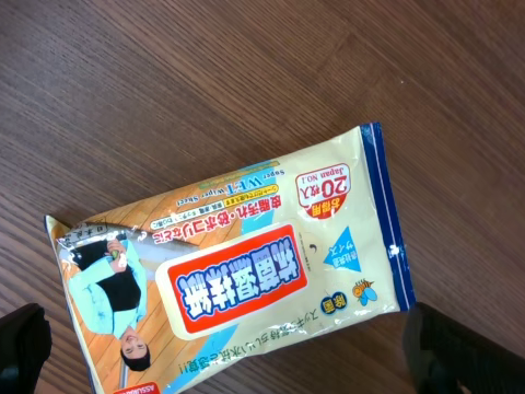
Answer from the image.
Should the TCP slide left or right to align with the packet at (249,262)? Reply in plain English.
The answer is right.

The packet at (249,262) — how far ahead of the fingertips along the approach axis? No need to be exact. Reply in plain English.
105 mm along the approach axis.

